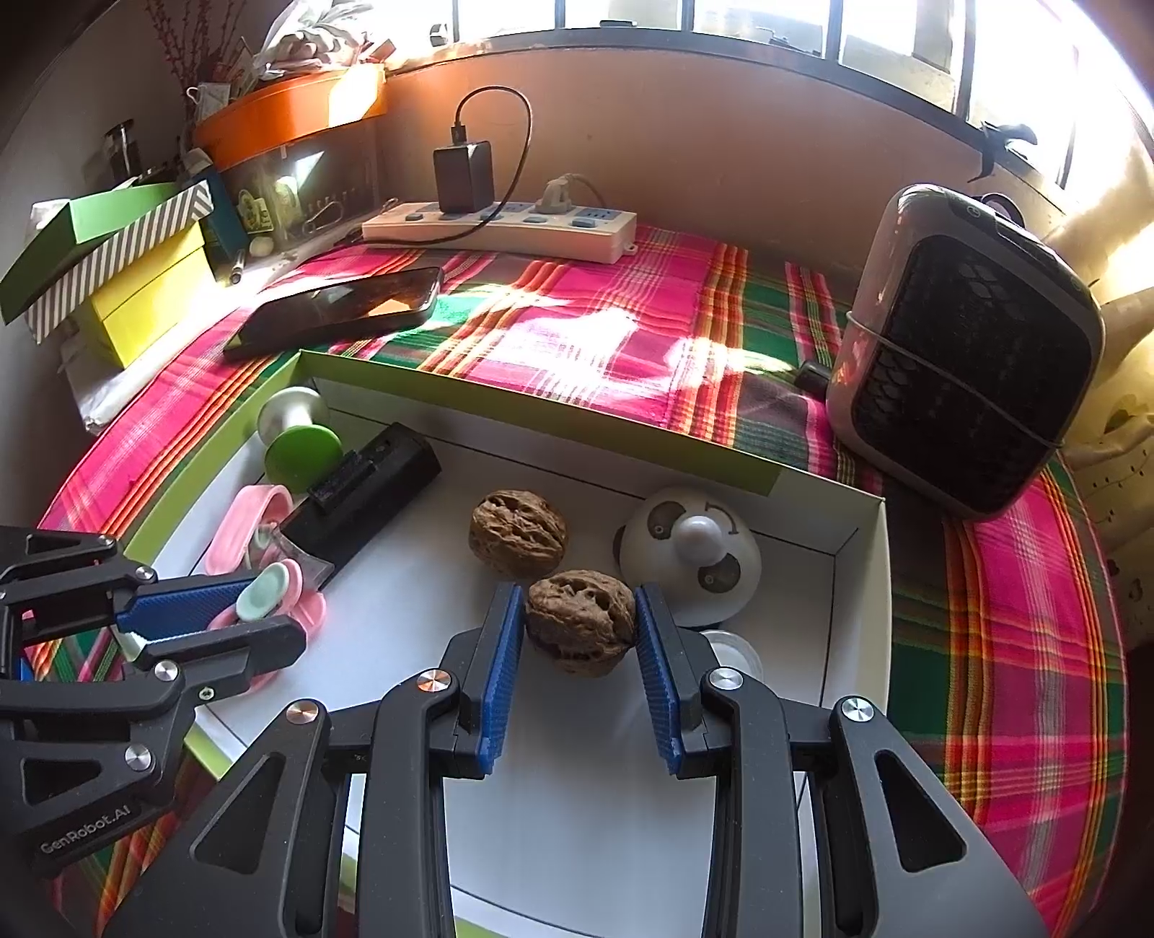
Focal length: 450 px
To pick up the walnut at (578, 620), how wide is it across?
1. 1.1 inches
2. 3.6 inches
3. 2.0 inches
1
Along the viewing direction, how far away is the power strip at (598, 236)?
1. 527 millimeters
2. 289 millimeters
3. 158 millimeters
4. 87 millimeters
2
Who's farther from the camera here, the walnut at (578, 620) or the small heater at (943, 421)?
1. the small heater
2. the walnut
1
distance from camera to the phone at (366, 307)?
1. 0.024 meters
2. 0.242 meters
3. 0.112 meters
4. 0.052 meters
2
